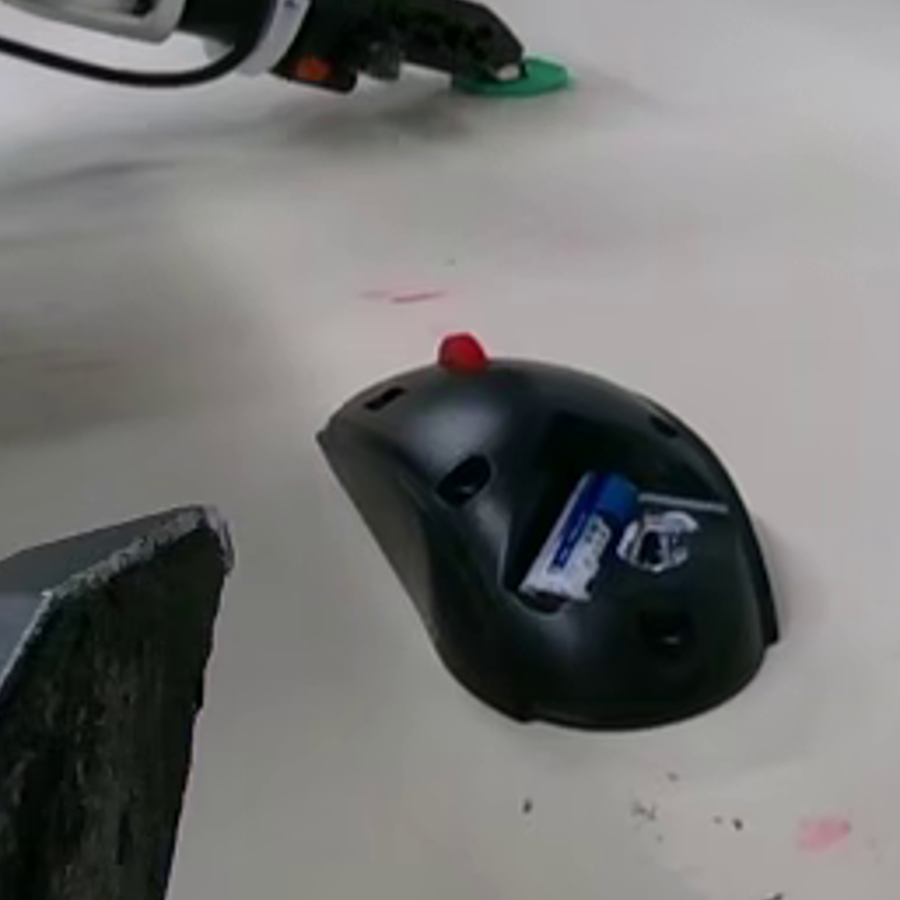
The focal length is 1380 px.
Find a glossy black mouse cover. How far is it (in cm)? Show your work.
Position in the image: (572, 544)
Opposite edges: (421, 615), (709, 449)
Size in the image = √((709 - 421)² + (615 - 449)²) = 332 px
Physical size ≈ 6.0 cm
Depth = focal length · physical size / size in the image = 1380 · 6.0 / 332 = 24.9 cm
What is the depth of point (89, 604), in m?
0.078
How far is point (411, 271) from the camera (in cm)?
39.1
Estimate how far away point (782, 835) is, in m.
0.204
